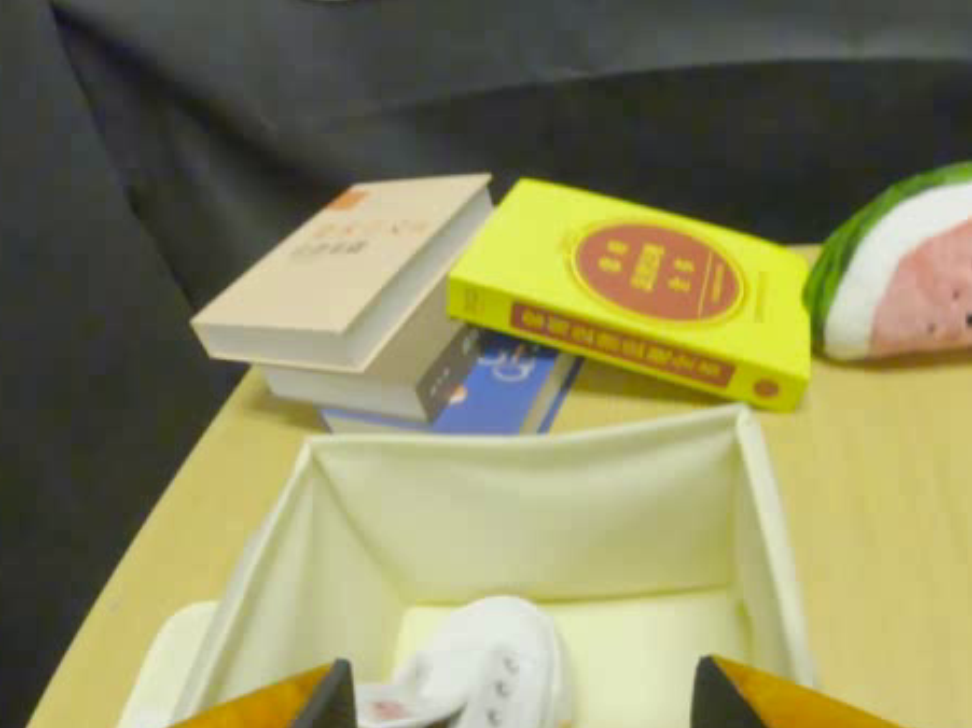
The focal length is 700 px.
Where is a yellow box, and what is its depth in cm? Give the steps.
Pixel: (591, 274)
Edge pixels: (473, 241), (809, 336)
Apparent size = √((809 − 473)² + (336 − 241)²) = 349 px
True size ≈ 26.4 cm
Depth = focal length × true size ÷ apparent size = 700 × 26.4 ÷ 349 = 53.0 cm
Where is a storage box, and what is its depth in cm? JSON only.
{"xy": [611, 522], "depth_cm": 31.3}
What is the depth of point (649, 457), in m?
0.288
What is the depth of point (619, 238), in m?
0.537
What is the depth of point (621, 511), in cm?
30.8
